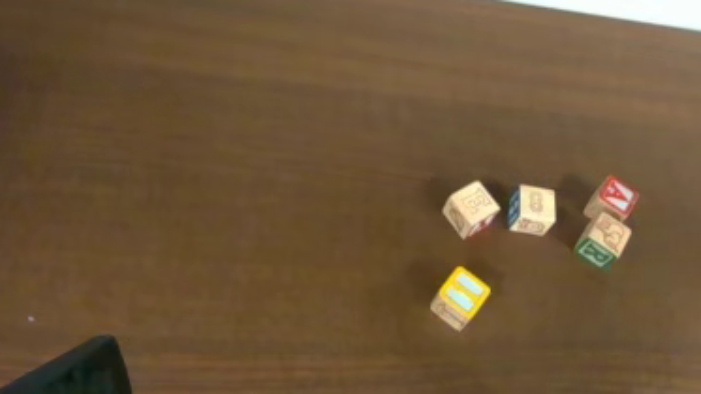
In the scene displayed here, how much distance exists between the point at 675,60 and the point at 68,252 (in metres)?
0.619

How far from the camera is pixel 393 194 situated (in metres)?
0.514

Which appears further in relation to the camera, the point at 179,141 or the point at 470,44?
the point at 470,44

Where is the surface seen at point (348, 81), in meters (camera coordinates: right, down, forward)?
(-0.001, -0.108, 0.566)

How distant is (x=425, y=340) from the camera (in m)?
0.456

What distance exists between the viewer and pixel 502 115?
1.866 ft

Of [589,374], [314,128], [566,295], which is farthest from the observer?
[314,128]

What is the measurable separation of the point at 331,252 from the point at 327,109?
13.7 centimetres

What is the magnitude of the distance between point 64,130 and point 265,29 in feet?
0.638

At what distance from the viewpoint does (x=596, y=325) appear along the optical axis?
47.5cm

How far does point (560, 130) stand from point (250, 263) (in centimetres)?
31.3

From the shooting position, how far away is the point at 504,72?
0.597 meters

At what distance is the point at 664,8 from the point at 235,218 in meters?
0.525

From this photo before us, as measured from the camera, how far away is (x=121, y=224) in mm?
476

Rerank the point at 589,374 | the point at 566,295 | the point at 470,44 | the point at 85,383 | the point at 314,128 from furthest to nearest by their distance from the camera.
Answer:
the point at 470,44, the point at 314,128, the point at 566,295, the point at 589,374, the point at 85,383

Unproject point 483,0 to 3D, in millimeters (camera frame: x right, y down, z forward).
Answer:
(147, -216, 645)

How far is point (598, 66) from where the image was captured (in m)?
0.617

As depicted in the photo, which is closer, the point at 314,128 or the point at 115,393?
the point at 115,393

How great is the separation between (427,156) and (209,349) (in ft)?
0.770

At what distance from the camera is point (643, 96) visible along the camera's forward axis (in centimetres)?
60.5

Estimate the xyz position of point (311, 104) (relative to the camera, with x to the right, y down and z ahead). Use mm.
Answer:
(-34, -83, 549)

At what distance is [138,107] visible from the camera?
52.6 cm

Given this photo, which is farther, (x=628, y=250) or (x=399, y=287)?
(x=628, y=250)
